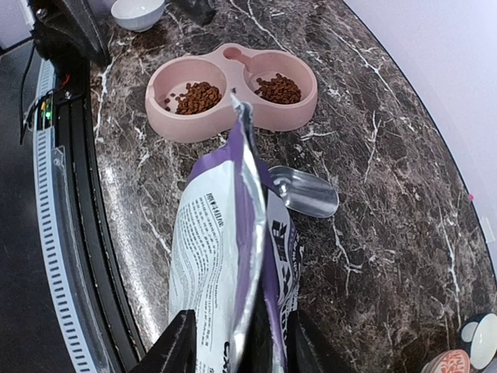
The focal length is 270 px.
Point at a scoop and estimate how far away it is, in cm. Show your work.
Location: (307, 194)
Edges: (296, 210), (308, 173)
Size in the image = √((308 - 296)² + (210 - 173)²) = 39 px
Real size ≈ 5.5 cm
Depth = focal length · real size / size in the image = 270 · 5.5 / 39 = 38.1 cm
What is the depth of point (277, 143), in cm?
43.8
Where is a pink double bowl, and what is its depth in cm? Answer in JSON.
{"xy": [235, 66], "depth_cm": 42.1}
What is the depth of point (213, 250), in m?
0.153
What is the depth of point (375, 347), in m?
0.342
